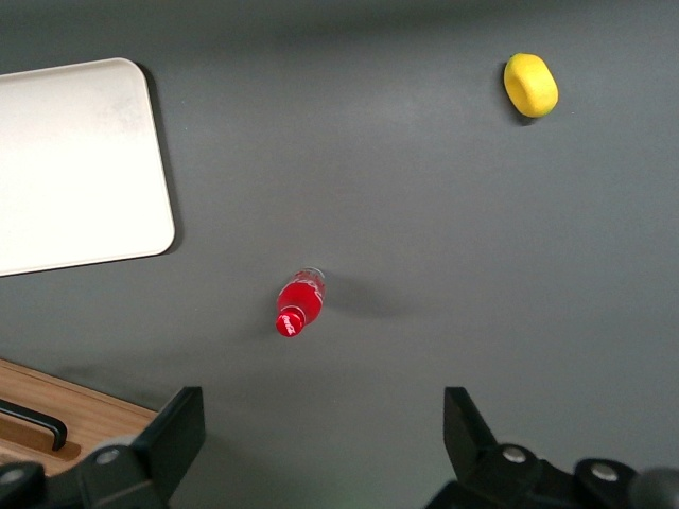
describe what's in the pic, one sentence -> A grey surface with a pale tray, a small red bottle, a rounded yellow object and part of a wooden piece with a black handle, with black gripper fingers at the bottom edge.
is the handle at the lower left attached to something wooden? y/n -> Yes, it's on a wooden piece.
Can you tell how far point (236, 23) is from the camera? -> 54.7 centimeters
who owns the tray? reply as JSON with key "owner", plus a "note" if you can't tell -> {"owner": null, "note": "can't tell the owner from a photo"}
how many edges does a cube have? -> 12 edges
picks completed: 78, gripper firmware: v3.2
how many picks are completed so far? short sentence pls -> 78 picks are completed.
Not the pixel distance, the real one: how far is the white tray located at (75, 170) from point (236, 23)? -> 30.4 centimeters
